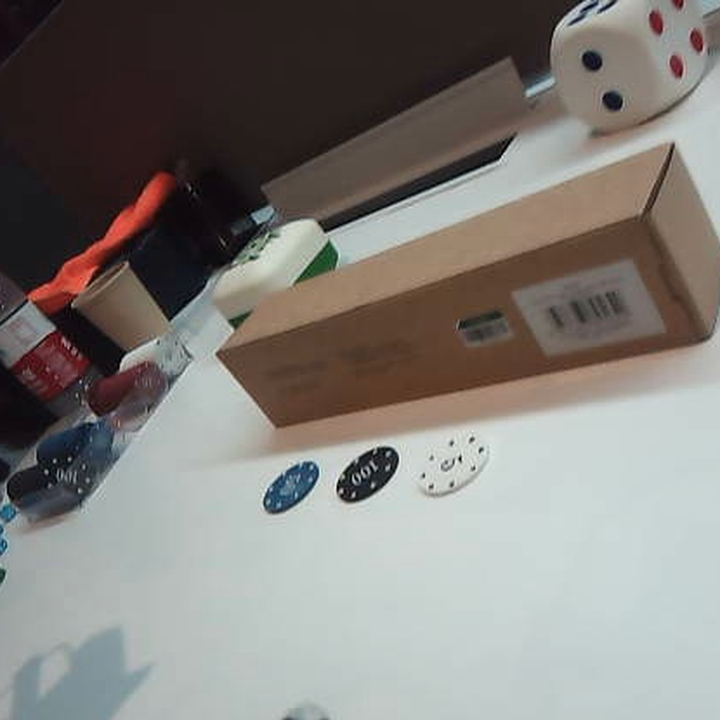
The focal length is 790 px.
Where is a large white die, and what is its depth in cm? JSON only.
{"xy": [628, 58], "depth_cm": 53.7}
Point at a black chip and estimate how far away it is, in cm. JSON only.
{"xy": [370, 474], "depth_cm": 41.4}
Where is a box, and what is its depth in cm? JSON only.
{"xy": [472, 295], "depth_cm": 38.0}
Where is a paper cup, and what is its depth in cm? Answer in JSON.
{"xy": [127, 302], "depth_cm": 83.1}
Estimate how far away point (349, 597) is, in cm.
34.8
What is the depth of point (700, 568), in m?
0.26
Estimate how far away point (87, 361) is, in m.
0.84
